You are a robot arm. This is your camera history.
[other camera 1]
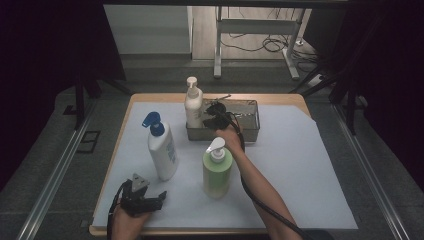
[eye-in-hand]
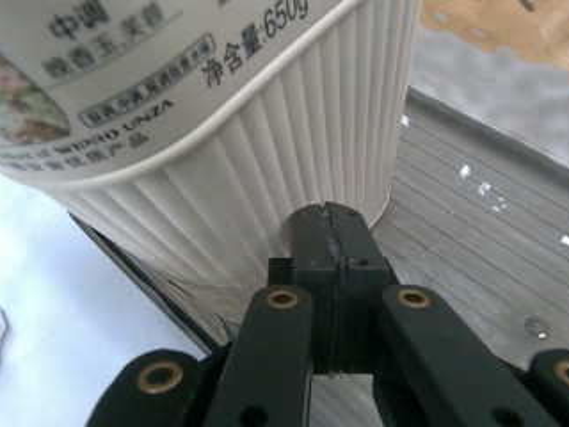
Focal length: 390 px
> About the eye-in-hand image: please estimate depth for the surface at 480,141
About 7.1 inches
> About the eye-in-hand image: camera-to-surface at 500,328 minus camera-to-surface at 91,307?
About -1.1 inches
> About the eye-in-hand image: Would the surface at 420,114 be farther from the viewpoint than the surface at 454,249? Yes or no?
Yes
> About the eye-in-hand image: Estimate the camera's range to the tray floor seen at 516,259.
About 6.1 inches
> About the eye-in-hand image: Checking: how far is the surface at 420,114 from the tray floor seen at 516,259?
About 3.2 inches
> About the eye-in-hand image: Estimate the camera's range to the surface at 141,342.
About 6.5 inches
